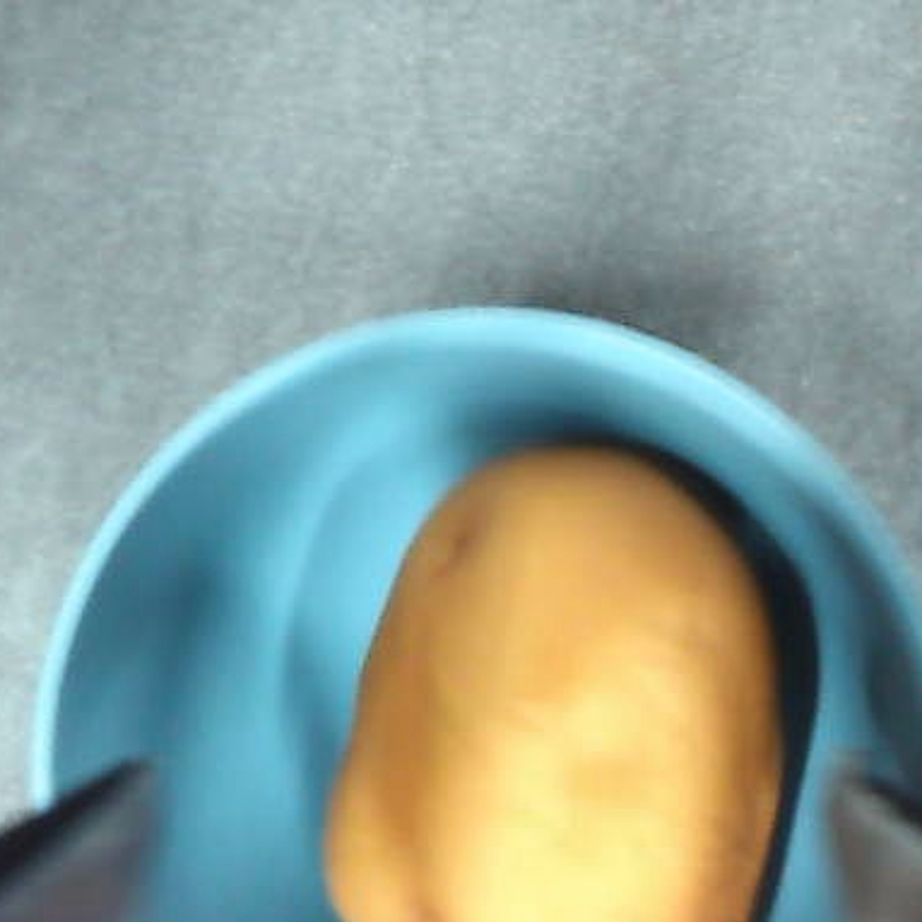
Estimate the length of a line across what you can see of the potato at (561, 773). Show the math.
Real size: about 6.1 cm
Endpoints: (340, 767), (782, 779)
Size in pixels = sqrt((782 - 340)^2 + (779 - 767)^2) = 442 px
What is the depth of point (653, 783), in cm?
13.4
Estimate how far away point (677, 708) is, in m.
0.135
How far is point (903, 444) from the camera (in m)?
0.185
